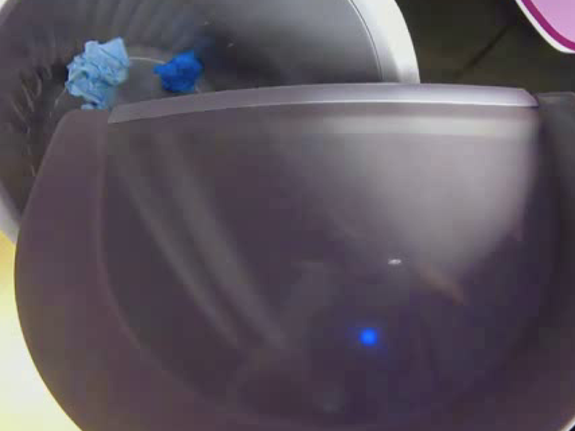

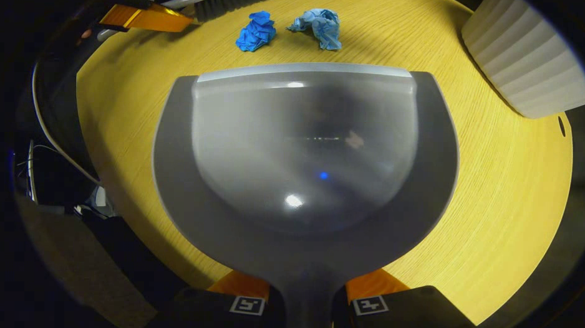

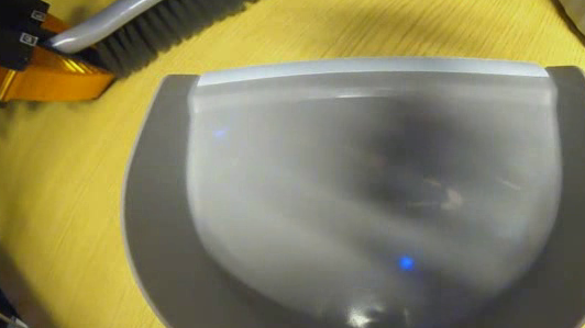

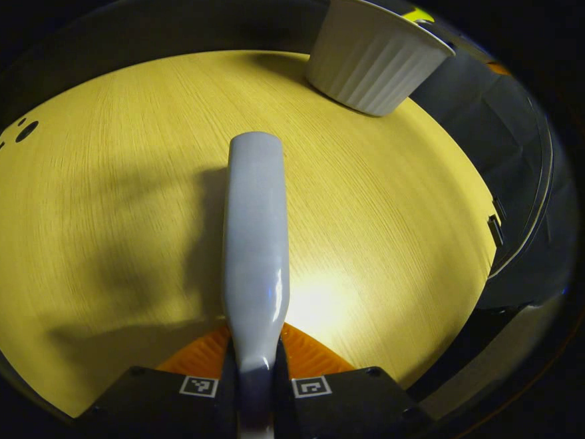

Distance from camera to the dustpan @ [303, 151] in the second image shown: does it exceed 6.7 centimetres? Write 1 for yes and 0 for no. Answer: 1
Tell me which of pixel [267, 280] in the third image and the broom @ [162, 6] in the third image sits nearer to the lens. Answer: Pixel [267, 280] in the third image
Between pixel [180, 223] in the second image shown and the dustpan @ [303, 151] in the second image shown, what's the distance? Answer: Approx. 10.7 centimetres
